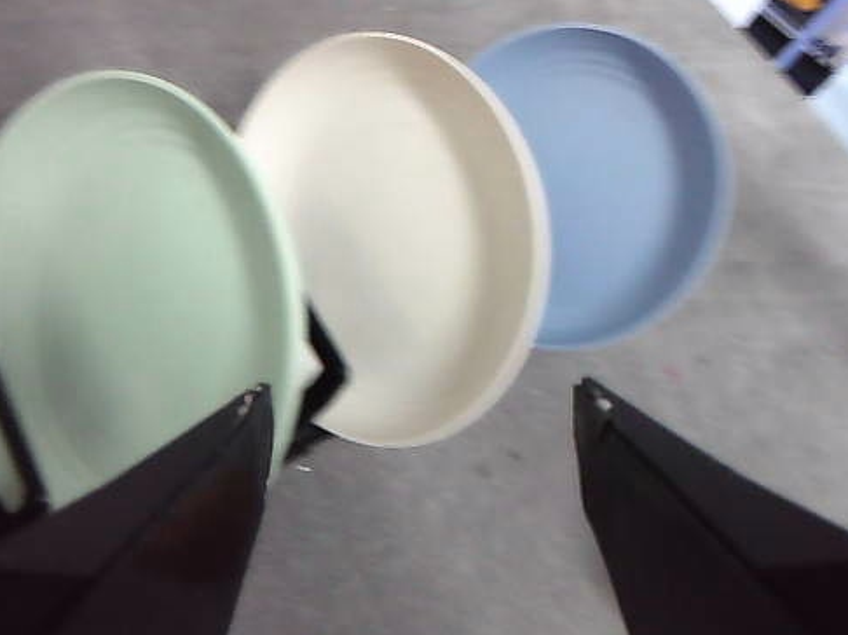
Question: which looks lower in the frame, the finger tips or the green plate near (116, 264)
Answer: the finger tips

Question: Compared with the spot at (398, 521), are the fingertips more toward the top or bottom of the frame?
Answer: top

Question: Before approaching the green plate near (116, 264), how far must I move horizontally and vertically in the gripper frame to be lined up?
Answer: left by 0.136 meters, then down by 0.057 meters

